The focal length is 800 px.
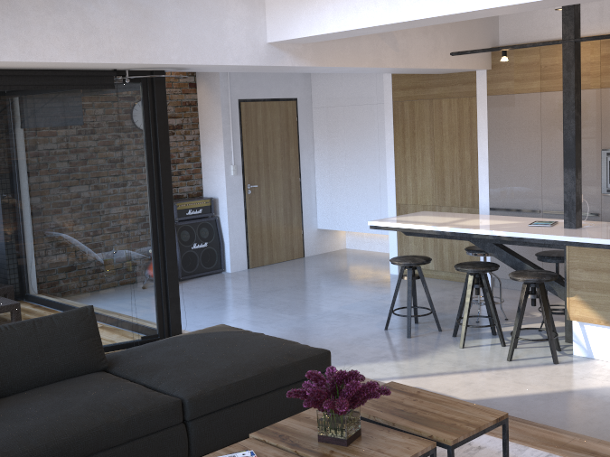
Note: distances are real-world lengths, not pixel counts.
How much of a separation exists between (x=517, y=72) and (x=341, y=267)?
3.31 m

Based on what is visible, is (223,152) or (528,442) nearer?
(528,442)

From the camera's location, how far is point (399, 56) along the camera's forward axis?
278 inches

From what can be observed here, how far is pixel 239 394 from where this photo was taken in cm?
405

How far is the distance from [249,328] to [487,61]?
11.7ft

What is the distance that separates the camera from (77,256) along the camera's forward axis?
19.1 feet

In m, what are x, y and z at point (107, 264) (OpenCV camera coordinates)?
(-1.46, 0.26, 5.93)

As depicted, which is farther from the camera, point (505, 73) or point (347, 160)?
point (347, 160)

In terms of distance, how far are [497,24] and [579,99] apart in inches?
91.4

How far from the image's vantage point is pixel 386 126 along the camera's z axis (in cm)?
915

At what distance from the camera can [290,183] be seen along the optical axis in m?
10.5

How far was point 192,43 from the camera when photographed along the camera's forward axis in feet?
18.1

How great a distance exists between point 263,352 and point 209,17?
2.50m

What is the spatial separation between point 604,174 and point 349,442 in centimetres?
513

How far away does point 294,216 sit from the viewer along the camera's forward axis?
10.6m

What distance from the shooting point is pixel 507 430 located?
3.43m

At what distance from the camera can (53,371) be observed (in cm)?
406

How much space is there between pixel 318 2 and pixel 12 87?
213 centimetres

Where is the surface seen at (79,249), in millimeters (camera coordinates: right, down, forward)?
(-1638, 154, 5819)

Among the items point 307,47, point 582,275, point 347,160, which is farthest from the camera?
point 347,160

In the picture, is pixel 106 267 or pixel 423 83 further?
pixel 423 83

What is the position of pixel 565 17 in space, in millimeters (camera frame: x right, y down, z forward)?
(1945, -1578, 5981)

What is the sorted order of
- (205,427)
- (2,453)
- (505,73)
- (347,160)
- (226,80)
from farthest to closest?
(347,160) > (226,80) > (505,73) > (205,427) > (2,453)
